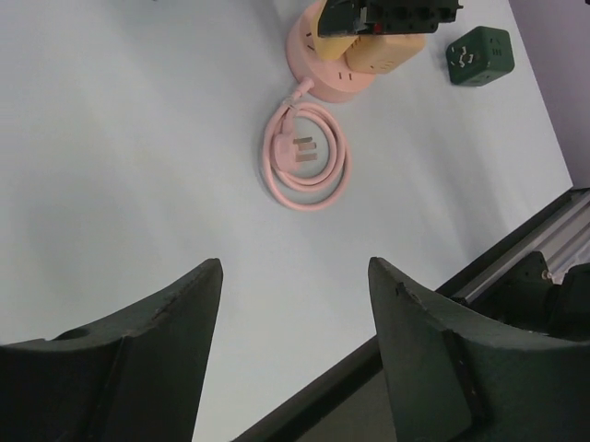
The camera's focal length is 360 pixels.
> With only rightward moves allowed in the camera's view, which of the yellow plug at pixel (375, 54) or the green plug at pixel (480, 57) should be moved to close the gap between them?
The yellow plug.
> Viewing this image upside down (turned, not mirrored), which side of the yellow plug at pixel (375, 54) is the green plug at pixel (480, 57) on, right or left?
Left.
